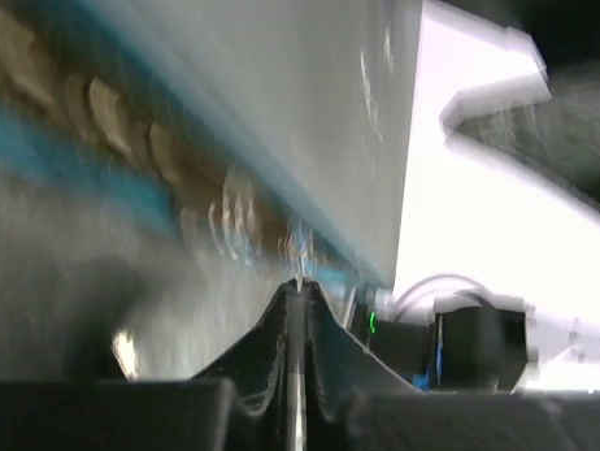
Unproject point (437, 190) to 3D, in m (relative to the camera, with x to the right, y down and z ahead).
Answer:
(0.188, -0.048, 0.697)

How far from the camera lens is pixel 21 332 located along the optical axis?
0.084 meters

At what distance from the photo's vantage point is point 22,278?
0.272ft

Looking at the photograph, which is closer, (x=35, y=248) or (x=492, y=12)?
(x=35, y=248)

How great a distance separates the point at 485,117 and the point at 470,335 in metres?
0.304

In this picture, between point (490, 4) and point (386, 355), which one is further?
point (386, 355)

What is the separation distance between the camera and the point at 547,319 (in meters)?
0.433

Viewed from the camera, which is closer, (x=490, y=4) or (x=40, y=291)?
(x=40, y=291)

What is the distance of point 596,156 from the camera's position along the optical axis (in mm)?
173

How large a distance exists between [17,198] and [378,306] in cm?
42.5

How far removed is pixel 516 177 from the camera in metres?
0.661

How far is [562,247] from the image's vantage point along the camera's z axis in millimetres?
663

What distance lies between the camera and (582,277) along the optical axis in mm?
658

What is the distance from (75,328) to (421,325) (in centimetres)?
39.6

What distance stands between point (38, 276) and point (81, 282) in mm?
11

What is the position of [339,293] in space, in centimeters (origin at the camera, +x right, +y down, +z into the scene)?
(3.0, 5.1, 38.3)

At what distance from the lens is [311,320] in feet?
0.369

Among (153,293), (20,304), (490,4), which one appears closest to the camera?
(20,304)

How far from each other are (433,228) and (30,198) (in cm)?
67.0

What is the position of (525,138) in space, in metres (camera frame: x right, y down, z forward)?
(0.074, -0.029, 0.166)

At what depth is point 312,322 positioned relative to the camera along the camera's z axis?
0.362 feet

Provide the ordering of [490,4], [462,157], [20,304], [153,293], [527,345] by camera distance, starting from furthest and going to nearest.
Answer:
1. [462,157]
2. [527,345]
3. [490,4]
4. [153,293]
5. [20,304]

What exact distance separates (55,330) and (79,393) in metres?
0.065
